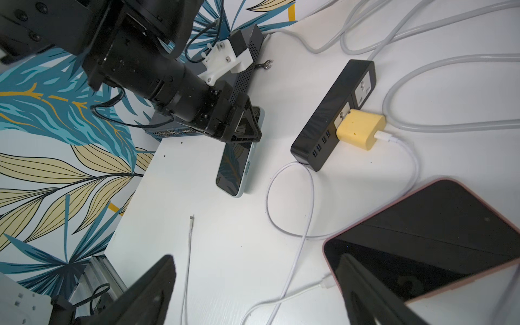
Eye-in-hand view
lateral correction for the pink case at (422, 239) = right
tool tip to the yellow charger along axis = 0.163 m
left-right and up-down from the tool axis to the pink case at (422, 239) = 0.158 m to the right, 0.053 m down
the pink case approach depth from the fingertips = 0.063 m
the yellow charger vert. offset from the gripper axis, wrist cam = 0.013 m up
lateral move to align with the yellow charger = 0.132 m to the right
